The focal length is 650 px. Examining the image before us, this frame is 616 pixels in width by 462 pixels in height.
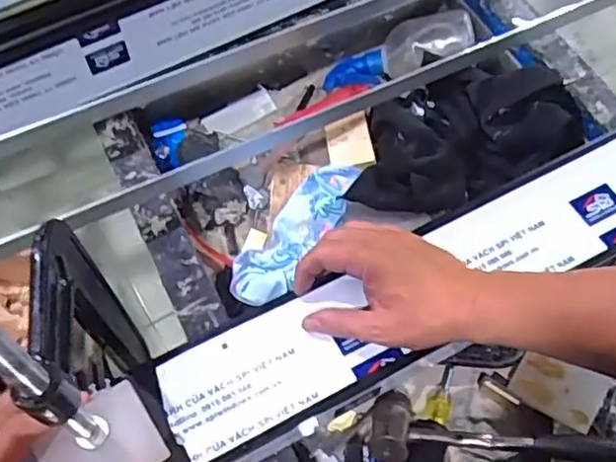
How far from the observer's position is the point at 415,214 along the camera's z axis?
72.2 centimetres

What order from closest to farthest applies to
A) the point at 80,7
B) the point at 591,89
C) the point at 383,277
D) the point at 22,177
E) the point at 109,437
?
the point at 109,437 < the point at 383,277 < the point at 80,7 < the point at 591,89 < the point at 22,177

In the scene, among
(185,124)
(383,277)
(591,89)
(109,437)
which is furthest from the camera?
(185,124)

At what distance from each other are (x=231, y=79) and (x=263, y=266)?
0.891 ft

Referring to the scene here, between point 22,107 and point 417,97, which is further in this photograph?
point 417,97

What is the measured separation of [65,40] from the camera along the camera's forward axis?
0.643 meters

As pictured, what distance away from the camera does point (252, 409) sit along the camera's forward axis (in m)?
0.502

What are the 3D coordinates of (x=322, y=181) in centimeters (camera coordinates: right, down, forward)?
(1.6, -5.7, 74.5)

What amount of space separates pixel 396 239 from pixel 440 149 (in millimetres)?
237

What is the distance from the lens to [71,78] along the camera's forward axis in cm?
67.7

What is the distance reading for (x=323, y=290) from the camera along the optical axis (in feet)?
1.797

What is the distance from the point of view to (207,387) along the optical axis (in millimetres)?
511

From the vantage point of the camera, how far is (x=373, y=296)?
1.641ft

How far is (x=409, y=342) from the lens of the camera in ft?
1.615

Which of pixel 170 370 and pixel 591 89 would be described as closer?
pixel 170 370

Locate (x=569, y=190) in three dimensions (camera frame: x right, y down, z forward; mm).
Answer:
(237, -37, 596)

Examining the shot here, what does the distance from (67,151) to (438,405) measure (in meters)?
1.377

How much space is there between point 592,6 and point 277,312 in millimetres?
533

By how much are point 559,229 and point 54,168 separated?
1.448 m

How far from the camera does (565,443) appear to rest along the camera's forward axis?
1.774 ft

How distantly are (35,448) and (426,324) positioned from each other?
0.284 meters

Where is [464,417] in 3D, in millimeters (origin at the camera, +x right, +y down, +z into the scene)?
(154, 183, 645)

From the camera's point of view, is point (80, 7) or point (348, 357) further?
point (80, 7)
